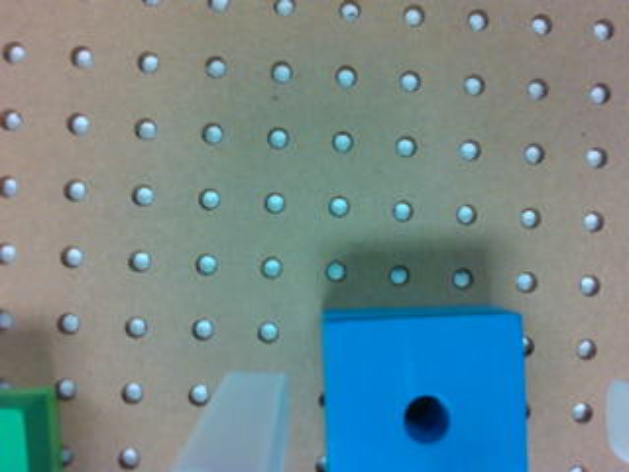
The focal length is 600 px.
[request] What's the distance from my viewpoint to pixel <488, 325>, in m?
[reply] 0.20m.
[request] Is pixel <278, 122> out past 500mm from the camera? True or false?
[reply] False.
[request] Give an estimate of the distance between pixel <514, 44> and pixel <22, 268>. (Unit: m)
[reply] 0.21m.
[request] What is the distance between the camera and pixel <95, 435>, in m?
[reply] 0.23m.
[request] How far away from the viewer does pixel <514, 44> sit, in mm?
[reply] 236mm.
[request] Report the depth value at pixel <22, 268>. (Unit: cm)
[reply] 23cm.
